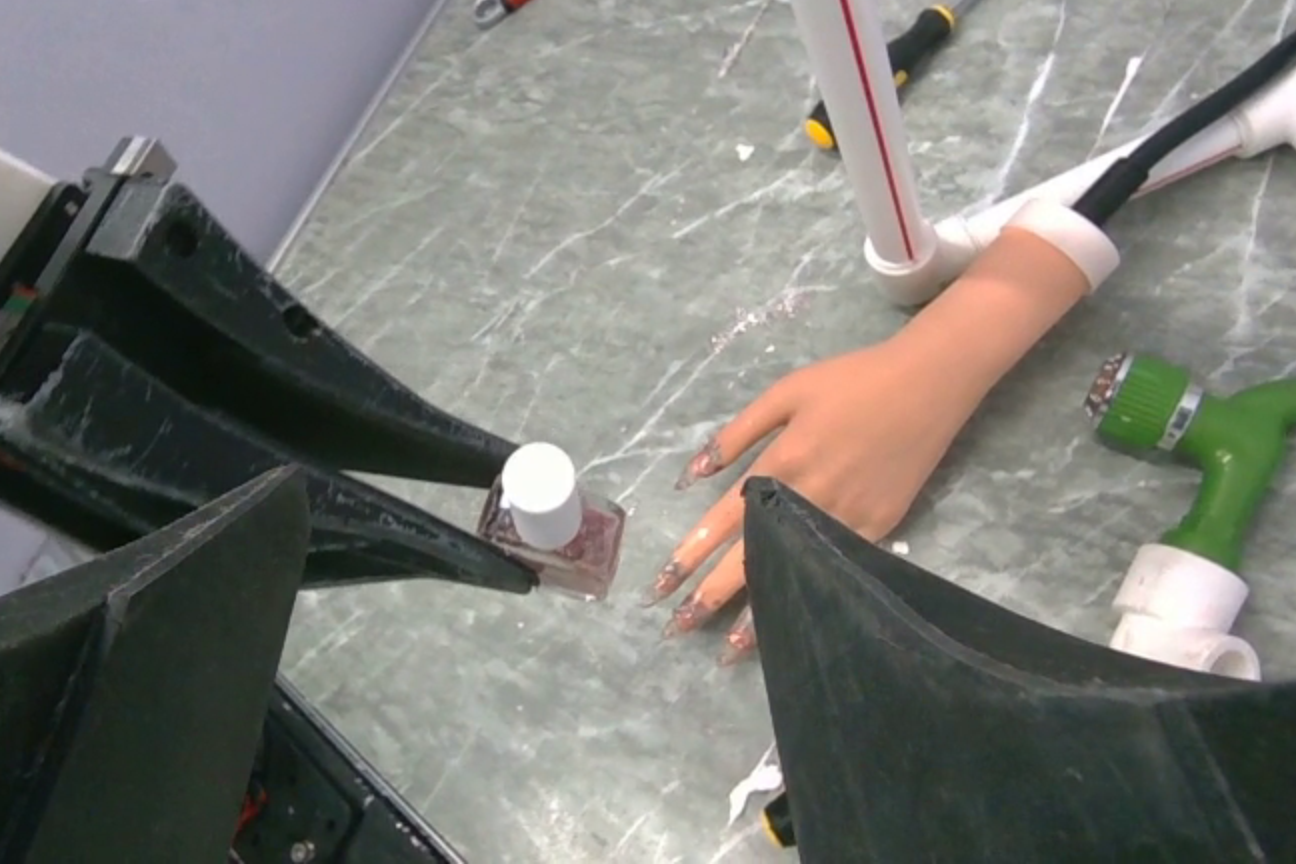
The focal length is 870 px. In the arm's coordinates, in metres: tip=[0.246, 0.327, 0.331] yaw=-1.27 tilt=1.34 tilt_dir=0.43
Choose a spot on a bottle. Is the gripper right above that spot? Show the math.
Bottle: at (553, 523)
Going straight down, the gripper lands at: (871, 678)
Gap right in the picture: about -0.014 m
Gap up in the picture: about 0.005 m
Picture right, in the arm's axes = (cos(yaw), sin(yaw)) = (cos(-1.27), sin(-1.27)) = (0.296, -0.955)
Picture up, in the arm's axes = (-sin(yaw), cos(yaw)) = (0.955, 0.296)
Move = gap right * picture right + gap up * picture up = -0.014 * (0.296, -0.955) + 0.005 * (0.955, 0.296) = (0.001, 0.015) m
New position = tip + move = (0.246, 0.327) + (0.001, 0.015) = (0.247, 0.342) m
Length of the move = sqrt(0.001^2 + 0.015^2) = 0.015 m
Lined up (within 0.02 m)? 0.015 < 0.02, so yes
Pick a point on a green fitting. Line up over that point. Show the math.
Green fitting: at (1153, 409)
Going straight down, the gripper lands at: (871, 678)
Gap right in the picture: about 0.134 m
Gap up in the picture: about 0.097 m
Picture right, in the arm's axes = (cos(yaw), sin(yaw)) = (cos(-1.27), sin(-1.27)) = (0.296, -0.955)
Picture up, in the arm's axes = (-sin(yaw), cos(yaw)) = (0.955, 0.296)
Move = gap right * picture right + gap up * picture up = 0.134 * (0.296, -0.955) + 0.097 * (0.955, 0.296) = (0.132, -0.099) m
New position = tip + move = (0.246, 0.327) + (0.132, -0.099) = (0.378, 0.228) m
Length of the move = sqrt(0.132^2 + (-0.099)^2) = 0.165 m
Lined up already (within 0.02 m)? 0.165 >= 0.02, so no
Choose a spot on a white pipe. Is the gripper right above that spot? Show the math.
White pipe: at (889, 219)
Going straight down, the gripper lands at: (871, 678)
Gap right in the picture: about 0.051 m
Gap up in the picture: about 0.181 m
Picture right, in the arm's axes = (cos(yaw), sin(yaw)) = (cos(-1.27), sin(-1.27)) = (0.296, -0.955)
Picture up, in the arm's axes = (-sin(yaw), cos(yaw)) = (0.955, 0.296)
Move = gap right * picture right + gap up * picture up = 0.051 * (0.296, -0.955) + 0.181 * (0.955, 0.296) = (0.188, 0.005) m
New position = tip + move = (0.246, 0.327) + (0.188, 0.005) = (0.434, 0.332) m
Length of the move = sqrt(0.188^2 + 0.005^2) = 0.188 m
Lined up (within 0.02 m)? 0.188 >= 0.02, so no
